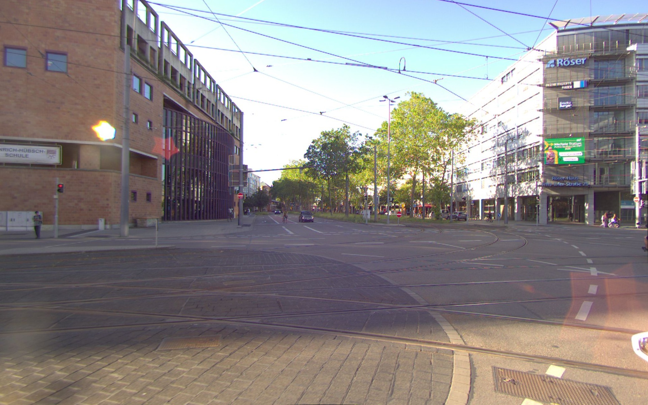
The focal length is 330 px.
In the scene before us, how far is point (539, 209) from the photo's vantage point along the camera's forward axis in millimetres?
45095

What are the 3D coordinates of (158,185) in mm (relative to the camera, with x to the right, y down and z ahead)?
(-16932, -1868, 33394)

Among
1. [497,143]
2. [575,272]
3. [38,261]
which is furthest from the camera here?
[497,143]

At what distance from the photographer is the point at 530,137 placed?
47.5 metres

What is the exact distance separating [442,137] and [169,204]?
40004mm

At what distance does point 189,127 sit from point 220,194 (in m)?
9.57

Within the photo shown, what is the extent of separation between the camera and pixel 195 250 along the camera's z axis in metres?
11.4

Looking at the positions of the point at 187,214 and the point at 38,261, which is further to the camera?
the point at 187,214

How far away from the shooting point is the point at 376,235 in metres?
19.1

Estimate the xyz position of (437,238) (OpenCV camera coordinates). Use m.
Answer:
(5.82, 1.68, 17.41)

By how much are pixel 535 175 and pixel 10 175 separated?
5688 cm

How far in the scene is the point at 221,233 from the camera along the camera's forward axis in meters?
21.4

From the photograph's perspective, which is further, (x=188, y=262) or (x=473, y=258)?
(x=473, y=258)

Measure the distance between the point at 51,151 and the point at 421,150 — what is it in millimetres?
42269

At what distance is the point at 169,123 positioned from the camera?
1404 inches

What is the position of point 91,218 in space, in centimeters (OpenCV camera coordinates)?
(-1820, 105, 2580)

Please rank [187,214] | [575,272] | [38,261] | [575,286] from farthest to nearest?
[187,214] > [38,261] > [575,272] > [575,286]

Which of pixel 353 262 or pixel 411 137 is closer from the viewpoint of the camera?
pixel 353 262

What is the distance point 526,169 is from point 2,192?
58264 millimetres

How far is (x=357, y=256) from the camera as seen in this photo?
1047 cm

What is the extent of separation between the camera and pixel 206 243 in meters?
13.9

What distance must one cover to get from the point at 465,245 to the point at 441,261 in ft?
15.8

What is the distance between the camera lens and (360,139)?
49151 mm
